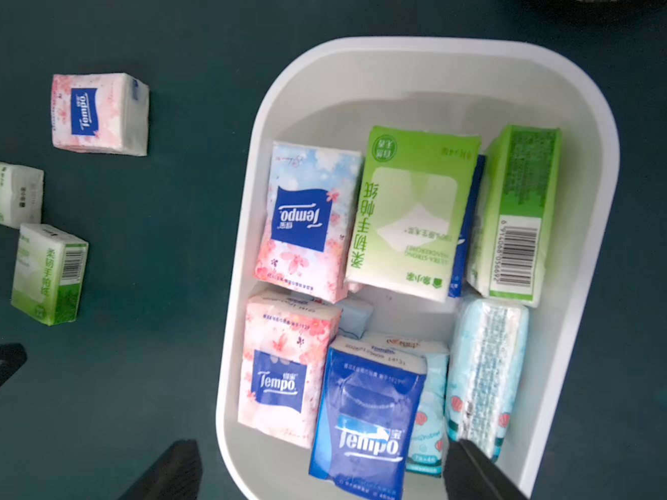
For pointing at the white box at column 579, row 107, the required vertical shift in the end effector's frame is up.
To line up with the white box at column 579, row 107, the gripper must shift right.
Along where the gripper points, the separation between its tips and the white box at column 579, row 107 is 9.4 cm.
